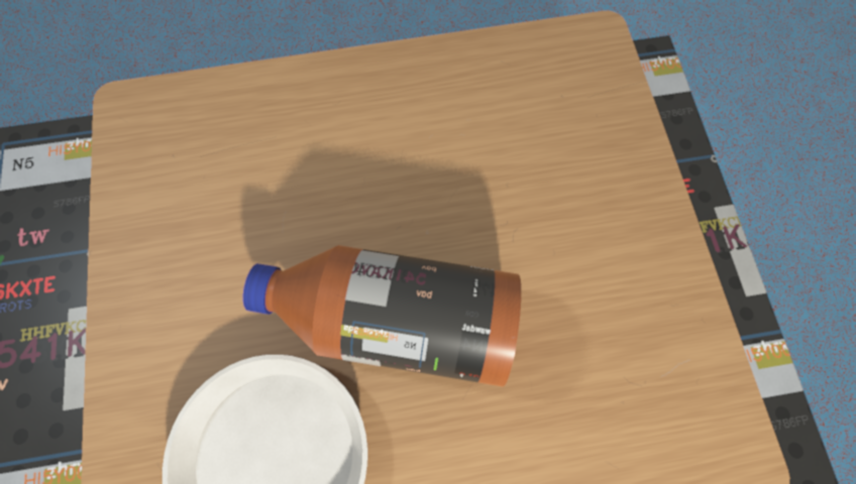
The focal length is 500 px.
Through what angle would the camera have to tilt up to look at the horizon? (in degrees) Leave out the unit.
72
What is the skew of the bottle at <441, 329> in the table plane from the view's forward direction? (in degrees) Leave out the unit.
81
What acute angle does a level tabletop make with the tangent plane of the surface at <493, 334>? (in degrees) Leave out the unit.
16
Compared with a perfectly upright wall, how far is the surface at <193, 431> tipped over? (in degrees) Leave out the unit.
26
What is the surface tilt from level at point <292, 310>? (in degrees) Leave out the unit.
46
